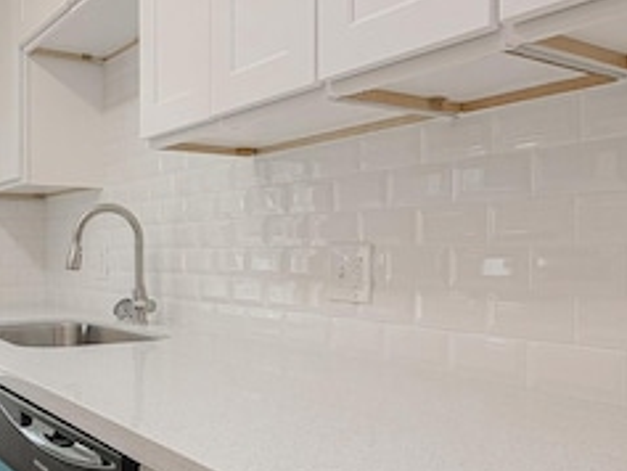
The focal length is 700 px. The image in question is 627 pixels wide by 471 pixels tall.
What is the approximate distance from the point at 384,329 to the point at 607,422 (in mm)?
503

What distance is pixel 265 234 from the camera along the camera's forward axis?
5.73ft

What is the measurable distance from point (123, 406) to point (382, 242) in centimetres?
65

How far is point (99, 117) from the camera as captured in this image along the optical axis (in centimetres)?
249

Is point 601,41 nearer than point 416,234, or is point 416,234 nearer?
point 601,41

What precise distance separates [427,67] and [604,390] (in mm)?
543

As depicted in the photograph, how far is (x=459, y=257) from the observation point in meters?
1.31

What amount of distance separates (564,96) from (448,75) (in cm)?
20

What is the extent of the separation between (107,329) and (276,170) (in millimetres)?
855

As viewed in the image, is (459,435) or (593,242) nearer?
(459,435)

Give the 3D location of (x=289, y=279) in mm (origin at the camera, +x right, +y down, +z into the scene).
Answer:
(-70, 105, 1673)

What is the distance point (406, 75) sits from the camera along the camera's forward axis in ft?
3.49

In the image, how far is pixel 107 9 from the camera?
200 centimetres

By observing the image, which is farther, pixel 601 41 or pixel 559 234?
pixel 559 234

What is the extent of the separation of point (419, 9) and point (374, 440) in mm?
578

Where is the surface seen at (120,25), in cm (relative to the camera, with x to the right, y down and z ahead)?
(-63, -67, 216)

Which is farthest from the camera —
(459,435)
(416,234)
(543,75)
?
(416,234)

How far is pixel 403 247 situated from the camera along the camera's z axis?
4.63 ft

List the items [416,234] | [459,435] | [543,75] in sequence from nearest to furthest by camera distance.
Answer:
[459,435], [543,75], [416,234]

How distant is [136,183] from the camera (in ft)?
7.52

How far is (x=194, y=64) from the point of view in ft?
4.71

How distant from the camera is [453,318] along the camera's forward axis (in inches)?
51.7

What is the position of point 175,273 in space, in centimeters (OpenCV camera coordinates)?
(-43, 12, 208)
